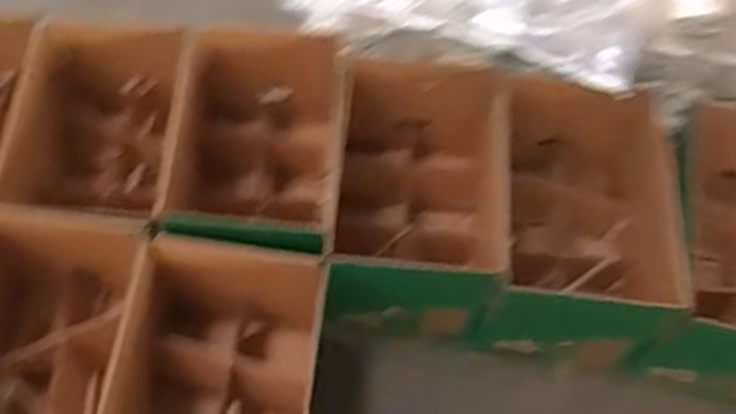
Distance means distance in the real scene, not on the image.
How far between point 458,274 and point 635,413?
1.422 ft

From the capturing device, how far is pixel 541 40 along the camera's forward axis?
1.293 m

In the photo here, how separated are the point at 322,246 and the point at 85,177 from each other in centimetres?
59.2

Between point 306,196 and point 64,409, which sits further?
point 306,196

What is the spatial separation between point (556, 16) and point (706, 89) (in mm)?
350

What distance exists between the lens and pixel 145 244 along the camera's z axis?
123.5cm

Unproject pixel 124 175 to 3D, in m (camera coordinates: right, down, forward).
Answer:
(-0.484, -0.063, 1.545)

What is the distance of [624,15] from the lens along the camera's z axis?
4.127ft

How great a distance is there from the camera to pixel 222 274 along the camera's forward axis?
1.270 metres

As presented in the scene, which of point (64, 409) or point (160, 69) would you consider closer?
point (64, 409)

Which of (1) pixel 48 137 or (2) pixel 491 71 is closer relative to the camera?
(2) pixel 491 71

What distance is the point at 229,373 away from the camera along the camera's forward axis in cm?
127.5

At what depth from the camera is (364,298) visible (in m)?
1.339

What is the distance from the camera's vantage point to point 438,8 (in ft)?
4.320

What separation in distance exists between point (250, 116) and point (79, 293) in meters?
0.465

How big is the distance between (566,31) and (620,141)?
1.011 ft

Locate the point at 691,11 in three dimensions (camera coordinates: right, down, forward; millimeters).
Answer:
(518, -314, 1282)

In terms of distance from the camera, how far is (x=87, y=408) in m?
1.283

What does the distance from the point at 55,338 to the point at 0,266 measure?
0.162m

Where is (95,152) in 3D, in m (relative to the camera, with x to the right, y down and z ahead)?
(-0.558, -0.112, 1.589)

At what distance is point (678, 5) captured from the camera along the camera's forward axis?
50.20 inches
